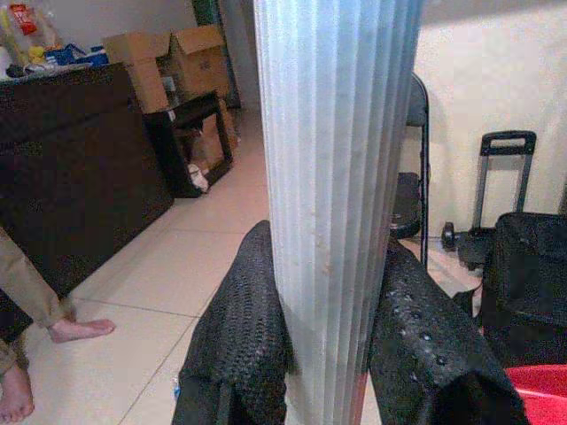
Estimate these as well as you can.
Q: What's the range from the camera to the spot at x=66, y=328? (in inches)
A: I'd say 46.6 in.
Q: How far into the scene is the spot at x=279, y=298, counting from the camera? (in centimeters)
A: Looks like 7.3 cm.
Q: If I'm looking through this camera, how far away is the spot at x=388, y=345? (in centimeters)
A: 7.1 cm, roughly.
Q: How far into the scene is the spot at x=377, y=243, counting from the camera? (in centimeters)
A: Approximately 6.1 cm.
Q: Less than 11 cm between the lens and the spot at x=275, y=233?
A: yep
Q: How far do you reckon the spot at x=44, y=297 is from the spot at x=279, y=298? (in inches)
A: Straight line: 53.7 in.
